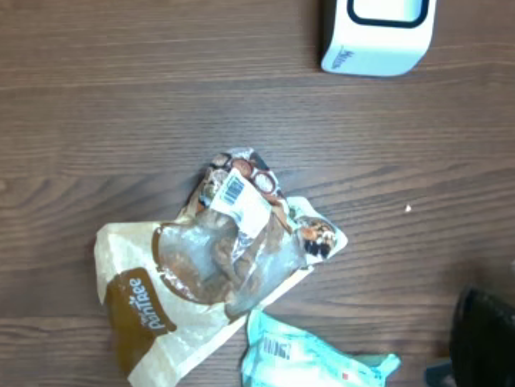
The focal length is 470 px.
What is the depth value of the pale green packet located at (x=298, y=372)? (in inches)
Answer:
Close to 14.9 in.
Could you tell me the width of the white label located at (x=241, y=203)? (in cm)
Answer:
About 3.1 cm across.
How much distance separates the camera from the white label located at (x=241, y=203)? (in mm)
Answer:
About 386 mm.
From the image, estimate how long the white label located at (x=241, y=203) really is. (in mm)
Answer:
It comes to about 49 mm.
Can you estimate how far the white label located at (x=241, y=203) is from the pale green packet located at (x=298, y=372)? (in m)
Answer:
approx 0.145 m
